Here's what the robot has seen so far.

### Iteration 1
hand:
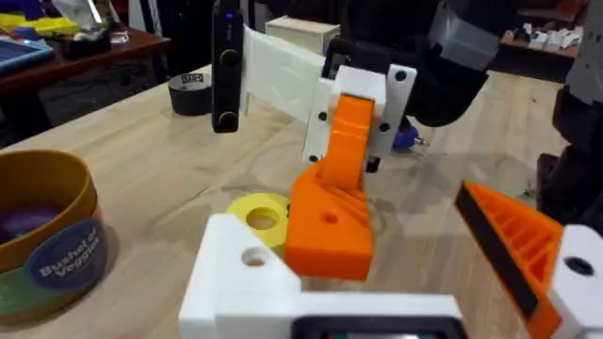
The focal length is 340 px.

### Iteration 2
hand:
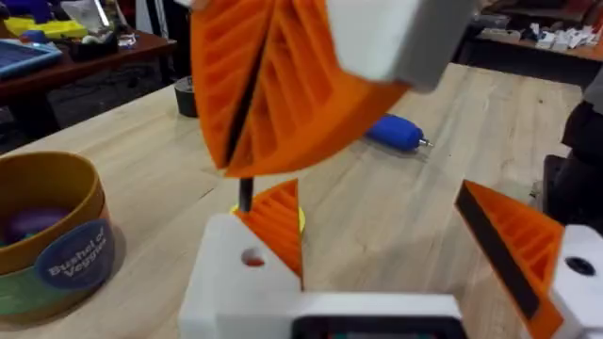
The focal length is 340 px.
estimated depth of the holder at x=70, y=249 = 0.277 m
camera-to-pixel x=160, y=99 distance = 0.677 m
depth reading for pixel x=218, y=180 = 0.470 m
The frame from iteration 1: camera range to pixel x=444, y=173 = 0.493 m
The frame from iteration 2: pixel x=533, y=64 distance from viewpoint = 1.505 m
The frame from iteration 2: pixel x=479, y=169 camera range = 0.502 m
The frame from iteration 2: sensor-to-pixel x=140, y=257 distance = 0.360 m
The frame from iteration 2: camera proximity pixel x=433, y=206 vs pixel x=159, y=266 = pixel x=159, y=266
